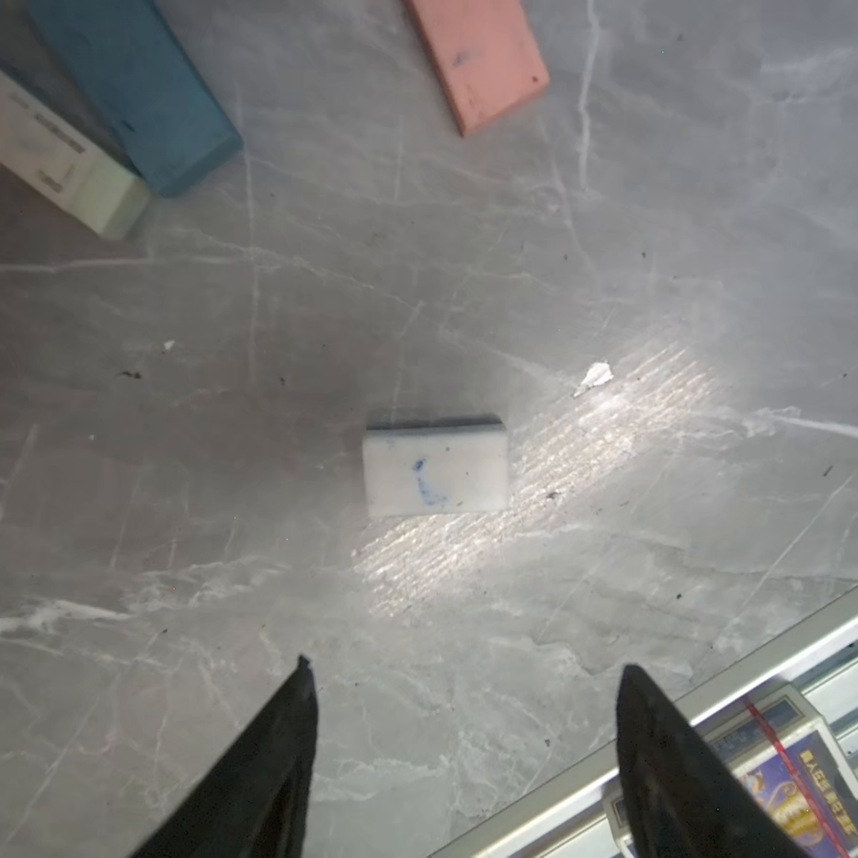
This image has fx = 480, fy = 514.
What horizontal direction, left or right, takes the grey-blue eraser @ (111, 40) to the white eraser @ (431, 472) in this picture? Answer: right
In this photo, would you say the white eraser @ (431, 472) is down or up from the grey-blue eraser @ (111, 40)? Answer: down
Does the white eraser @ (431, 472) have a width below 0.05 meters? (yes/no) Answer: yes
